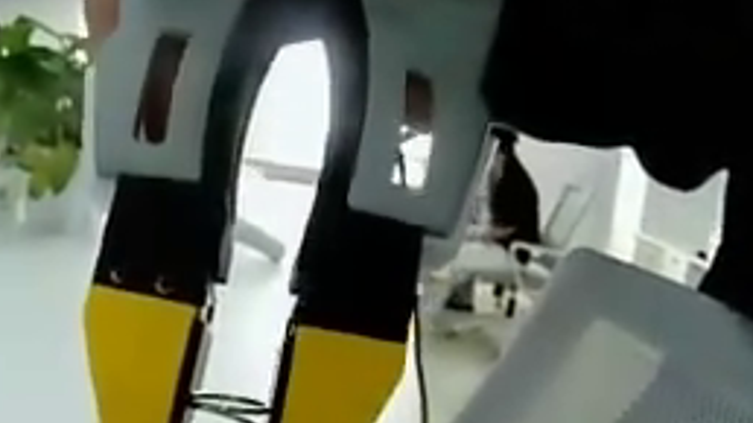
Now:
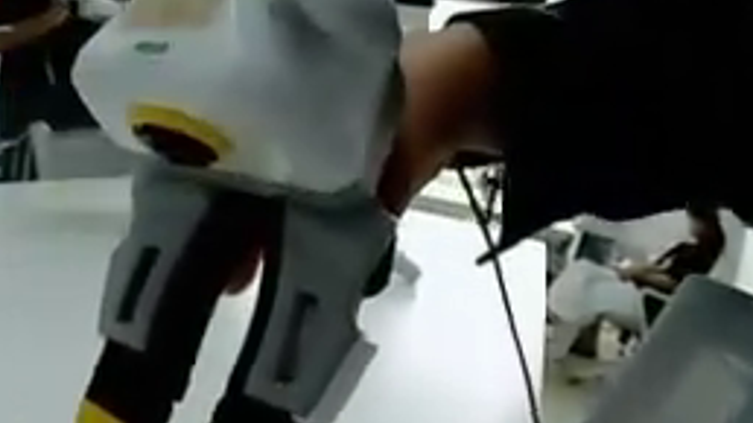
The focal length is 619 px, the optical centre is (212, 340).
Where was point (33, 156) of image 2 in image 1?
out of view
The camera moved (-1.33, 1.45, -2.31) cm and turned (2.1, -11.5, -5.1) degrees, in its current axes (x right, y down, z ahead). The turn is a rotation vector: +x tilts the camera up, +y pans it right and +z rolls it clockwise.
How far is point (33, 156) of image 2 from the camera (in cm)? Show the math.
Match in image 1: out of view, so can't triangulate
Depth by eye ≈ 158.3 cm
